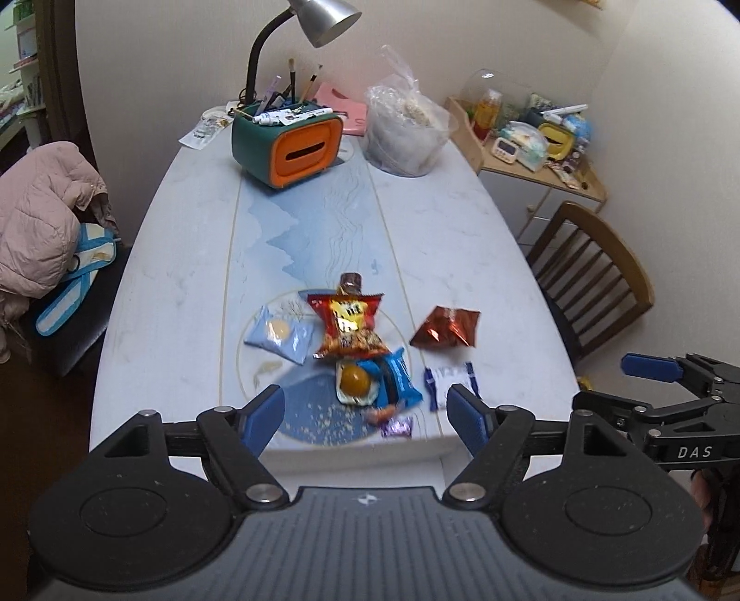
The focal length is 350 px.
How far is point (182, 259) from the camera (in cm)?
52.0
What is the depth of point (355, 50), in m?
0.835
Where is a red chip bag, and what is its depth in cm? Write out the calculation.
Position in the image: (348, 315)
Edges: (345, 295), (352, 358)
Apparent size = sqrt((352 - 345)^2 + (358 - 295)^2) = 63 px
Real size: about 8.6 cm
Depth = focal length * real size / apparent size = 350 * 8.6 / 63 = 47.8 cm
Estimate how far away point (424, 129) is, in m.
0.698
